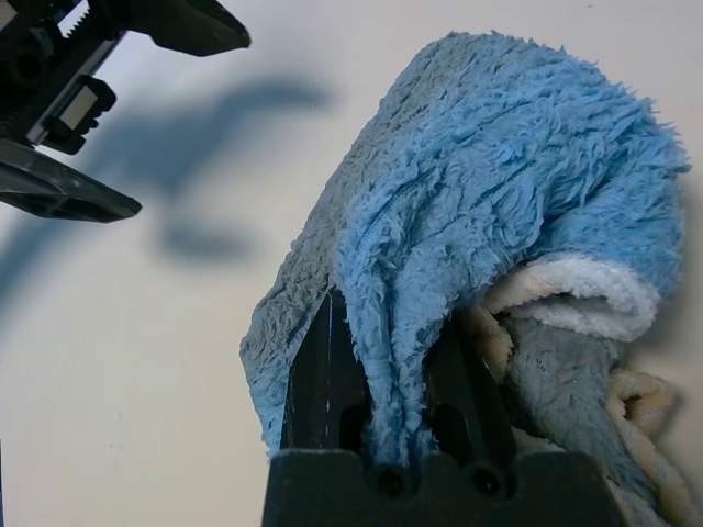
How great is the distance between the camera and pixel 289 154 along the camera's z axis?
20.0 cm

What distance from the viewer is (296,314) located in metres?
0.107

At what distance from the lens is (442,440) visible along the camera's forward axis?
0.078 m

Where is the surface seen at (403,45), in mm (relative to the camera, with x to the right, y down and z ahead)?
(27, -101, 198)

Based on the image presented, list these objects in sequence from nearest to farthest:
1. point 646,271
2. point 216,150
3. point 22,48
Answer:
point 646,271
point 22,48
point 216,150

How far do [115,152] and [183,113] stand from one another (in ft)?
0.149

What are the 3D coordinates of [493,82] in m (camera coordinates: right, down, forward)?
(0.032, -0.039, 0.093)

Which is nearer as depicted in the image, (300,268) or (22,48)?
(300,268)

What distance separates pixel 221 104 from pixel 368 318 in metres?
0.186

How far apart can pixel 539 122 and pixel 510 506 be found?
6.7 centimetres

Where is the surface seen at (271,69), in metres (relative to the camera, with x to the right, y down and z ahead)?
(-0.038, -0.100, 0.222)

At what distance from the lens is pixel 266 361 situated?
10.7 centimetres

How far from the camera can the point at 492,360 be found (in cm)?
9.5

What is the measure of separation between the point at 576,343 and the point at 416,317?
4.2cm

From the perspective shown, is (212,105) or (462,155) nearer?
(462,155)

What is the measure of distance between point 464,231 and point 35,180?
121 mm

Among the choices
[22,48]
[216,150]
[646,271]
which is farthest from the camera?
[216,150]

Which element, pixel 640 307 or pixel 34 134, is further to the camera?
pixel 34 134

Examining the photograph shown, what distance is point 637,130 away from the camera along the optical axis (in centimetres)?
8.4

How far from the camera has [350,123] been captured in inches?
7.62

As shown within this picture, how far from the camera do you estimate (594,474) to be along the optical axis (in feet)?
0.210

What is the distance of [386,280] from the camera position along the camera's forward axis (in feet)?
0.279

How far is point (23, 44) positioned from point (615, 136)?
0.193 meters
